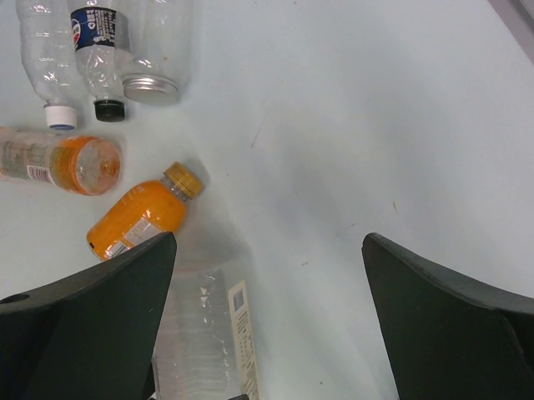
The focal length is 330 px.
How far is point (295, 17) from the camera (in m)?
0.335
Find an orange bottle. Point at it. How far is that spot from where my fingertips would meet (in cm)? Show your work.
Where the fingertips would meet: at (268, 239), depth ≈ 14.9 cm
Orange bottle: at (153, 208), depth ≈ 30.9 cm
Forward = object depth − fingertip depth = 30.9 − 14.9 = 16.0 cm
Right of the fingertips ≈ -11.0 cm
Down from the fingertips ≈ -1.1 cm
Total distance = √(forward² + right² + down²) = √(16.0² + (-11.0)² + (-1.1)²) = 19.4 cm
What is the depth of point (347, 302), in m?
0.318
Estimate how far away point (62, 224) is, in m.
0.402
